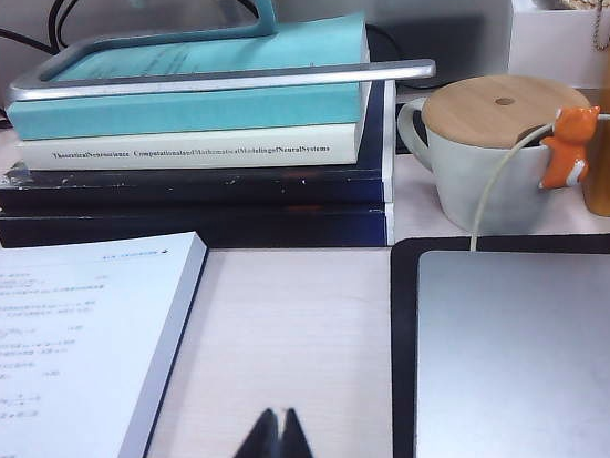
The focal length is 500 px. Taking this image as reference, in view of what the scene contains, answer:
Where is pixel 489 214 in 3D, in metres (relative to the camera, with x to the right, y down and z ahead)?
(0.120, -0.009, 0.322)

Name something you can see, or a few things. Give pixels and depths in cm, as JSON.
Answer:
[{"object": "silver laptop", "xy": [546, 365], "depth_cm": 22.2}, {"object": "lidded mug", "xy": [466, 176], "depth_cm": 31.3}]

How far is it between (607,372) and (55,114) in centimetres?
37.3

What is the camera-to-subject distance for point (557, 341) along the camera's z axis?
0.232m

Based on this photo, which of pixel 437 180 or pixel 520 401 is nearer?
pixel 520 401

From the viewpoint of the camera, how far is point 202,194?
0.357 meters

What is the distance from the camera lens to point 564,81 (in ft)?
1.170

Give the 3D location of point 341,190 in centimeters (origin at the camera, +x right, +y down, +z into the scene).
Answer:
(2.5, -2.6, 33.8)

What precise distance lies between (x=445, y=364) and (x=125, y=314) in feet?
0.598

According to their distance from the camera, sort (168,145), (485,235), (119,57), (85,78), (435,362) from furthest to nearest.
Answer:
(119,57) > (85,78) > (168,145) > (485,235) > (435,362)

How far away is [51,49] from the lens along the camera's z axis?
0.552 metres

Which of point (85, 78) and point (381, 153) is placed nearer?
point (381, 153)

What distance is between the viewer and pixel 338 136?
0.341 m

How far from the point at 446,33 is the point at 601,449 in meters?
0.447

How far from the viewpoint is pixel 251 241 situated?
0.359 metres

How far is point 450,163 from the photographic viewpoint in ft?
1.043

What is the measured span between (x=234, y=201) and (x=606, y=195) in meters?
0.255

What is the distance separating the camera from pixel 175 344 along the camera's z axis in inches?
11.40
